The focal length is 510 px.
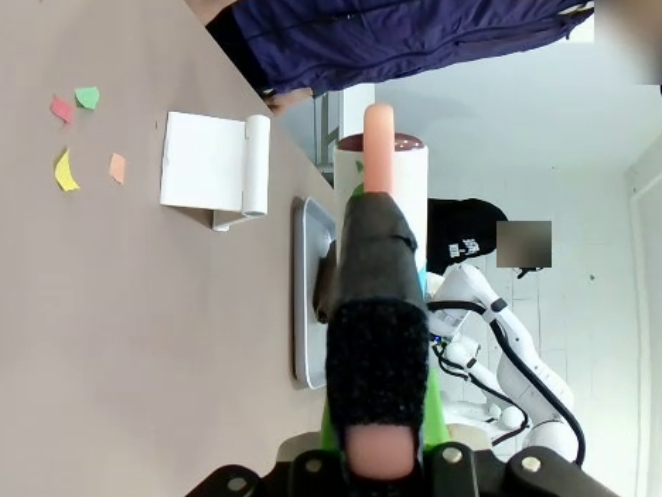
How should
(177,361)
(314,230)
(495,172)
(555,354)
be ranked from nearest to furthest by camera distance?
(177,361) < (314,230) < (555,354) < (495,172)

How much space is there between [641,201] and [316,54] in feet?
13.277

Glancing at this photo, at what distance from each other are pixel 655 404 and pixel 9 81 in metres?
4.411

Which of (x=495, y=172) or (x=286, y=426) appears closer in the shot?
(x=286, y=426)

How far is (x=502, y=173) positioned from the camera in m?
4.231

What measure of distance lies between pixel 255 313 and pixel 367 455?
654mm

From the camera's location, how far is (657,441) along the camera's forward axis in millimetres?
3287

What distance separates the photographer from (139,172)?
0.464m

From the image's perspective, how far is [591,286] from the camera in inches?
152.31

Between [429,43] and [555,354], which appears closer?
[429,43]

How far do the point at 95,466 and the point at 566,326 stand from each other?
4.113 metres

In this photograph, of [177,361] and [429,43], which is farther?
[429,43]

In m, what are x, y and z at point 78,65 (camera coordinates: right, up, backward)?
(-0.209, 0.151, -0.370)

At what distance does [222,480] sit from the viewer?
96 mm

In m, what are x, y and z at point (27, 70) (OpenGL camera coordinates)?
(-0.221, 0.130, -0.312)

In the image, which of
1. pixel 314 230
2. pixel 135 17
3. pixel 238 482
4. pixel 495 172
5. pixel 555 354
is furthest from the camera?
pixel 495 172

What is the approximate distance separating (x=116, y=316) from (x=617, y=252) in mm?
4329

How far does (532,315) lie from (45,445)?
4.096 metres

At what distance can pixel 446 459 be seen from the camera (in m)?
0.098

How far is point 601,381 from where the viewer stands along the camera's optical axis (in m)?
3.684

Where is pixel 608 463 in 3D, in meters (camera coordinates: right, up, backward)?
(2.276, -1.765, -3.517)

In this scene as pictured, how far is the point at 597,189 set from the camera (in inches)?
158.39

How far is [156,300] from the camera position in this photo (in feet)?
1.593
